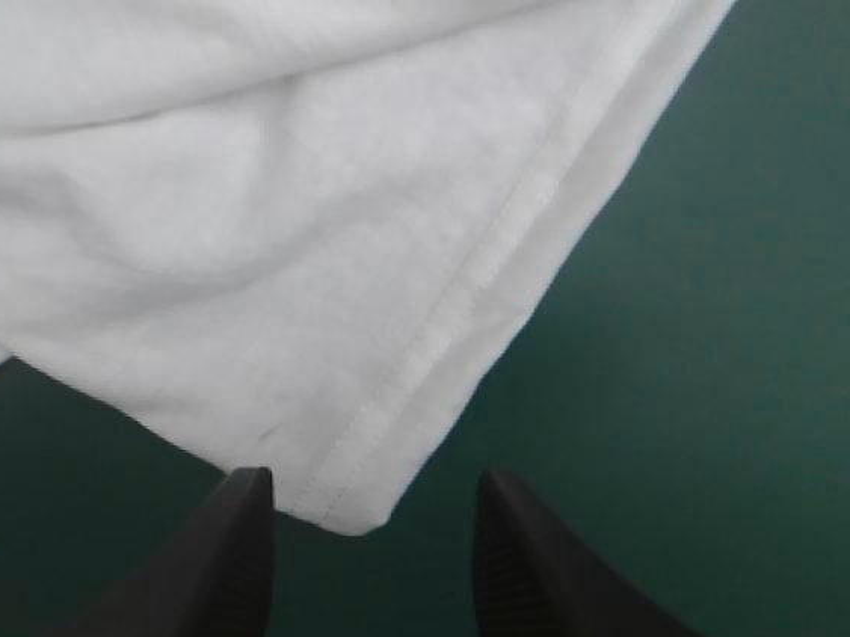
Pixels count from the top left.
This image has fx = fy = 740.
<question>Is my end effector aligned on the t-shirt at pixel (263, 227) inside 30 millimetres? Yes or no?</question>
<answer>No.</answer>
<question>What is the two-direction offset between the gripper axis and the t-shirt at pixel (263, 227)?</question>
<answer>Left 26 millimetres / up 33 millimetres.</answer>
